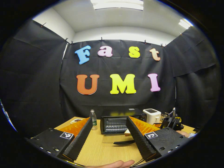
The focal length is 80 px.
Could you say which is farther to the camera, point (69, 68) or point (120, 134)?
point (69, 68)

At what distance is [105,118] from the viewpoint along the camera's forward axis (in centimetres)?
43.8

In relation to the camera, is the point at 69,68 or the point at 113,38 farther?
the point at 113,38

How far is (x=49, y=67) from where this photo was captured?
643mm

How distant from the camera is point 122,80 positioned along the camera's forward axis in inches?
36.74

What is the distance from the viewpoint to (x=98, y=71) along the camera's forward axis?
0.951m

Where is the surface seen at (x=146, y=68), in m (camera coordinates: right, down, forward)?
(0.488, -0.245, 0.950)

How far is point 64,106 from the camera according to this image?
0.805m

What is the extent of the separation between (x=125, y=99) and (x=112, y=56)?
67.7 centimetres

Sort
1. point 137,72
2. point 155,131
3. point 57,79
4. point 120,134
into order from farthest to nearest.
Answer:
point 137,72
point 57,79
point 120,134
point 155,131

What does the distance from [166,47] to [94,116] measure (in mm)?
1564

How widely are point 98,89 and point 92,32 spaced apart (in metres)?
1.369

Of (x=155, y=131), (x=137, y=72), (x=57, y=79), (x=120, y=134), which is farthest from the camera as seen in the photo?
(x=137, y=72)

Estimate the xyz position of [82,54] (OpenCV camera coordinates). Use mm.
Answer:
(-450, -519, 981)

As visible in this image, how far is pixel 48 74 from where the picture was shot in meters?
0.621

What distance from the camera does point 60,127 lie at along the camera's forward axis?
40.3 centimetres

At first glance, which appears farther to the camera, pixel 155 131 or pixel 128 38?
pixel 128 38

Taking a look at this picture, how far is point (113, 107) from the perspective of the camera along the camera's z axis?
0.842 metres

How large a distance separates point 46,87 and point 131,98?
1.021m

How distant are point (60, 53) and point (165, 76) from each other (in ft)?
5.097

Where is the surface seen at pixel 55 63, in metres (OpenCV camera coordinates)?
(-0.725, -0.303, 0.716)

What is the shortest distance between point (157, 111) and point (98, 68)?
34.78 inches

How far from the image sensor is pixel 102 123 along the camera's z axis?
0.420m
